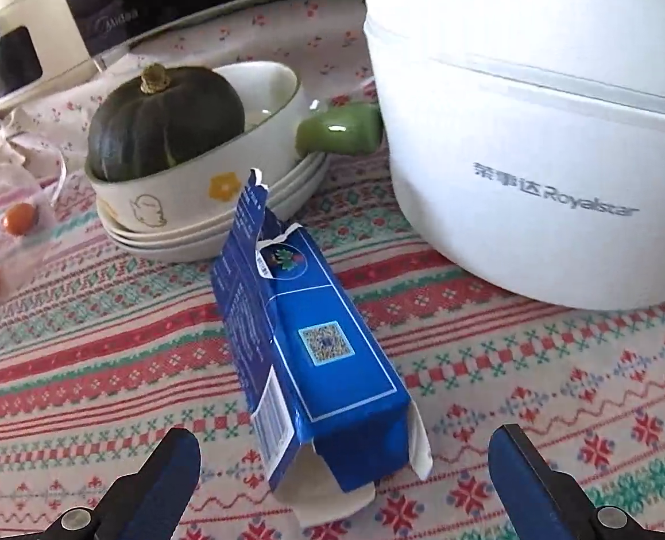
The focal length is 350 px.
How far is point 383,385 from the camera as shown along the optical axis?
13.0 cm

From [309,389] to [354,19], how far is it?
32.7 centimetres

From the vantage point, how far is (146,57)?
33.4cm

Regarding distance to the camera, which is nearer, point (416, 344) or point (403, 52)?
point (403, 52)

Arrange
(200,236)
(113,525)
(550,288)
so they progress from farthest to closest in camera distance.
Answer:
1. (200,236)
2. (550,288)
3. (113,525)

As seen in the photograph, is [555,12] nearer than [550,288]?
Yes

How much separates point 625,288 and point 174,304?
246mm

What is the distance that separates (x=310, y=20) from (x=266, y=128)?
0.604ft

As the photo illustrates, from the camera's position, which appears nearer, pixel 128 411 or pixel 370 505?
pixel 370 505

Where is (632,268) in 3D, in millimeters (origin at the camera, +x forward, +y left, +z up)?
(146, -130, 4)

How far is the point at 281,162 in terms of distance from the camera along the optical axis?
223 millimetres

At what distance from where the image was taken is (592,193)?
127 millimetres

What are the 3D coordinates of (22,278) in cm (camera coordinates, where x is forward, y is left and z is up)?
(31.1, 29.2, 0.0)

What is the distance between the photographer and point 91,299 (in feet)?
0.868

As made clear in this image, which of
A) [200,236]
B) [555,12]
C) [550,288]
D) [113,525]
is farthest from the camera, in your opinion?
[200,236]

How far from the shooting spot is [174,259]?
241 mm

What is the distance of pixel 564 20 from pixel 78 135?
444mm

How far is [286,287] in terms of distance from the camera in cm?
16.7

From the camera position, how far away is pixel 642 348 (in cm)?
15.9

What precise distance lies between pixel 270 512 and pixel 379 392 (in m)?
0.075

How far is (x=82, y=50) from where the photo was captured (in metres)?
0.374

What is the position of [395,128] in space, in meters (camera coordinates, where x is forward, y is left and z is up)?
(0.192, -0.030, 0.069)

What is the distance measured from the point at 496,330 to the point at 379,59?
0.140m
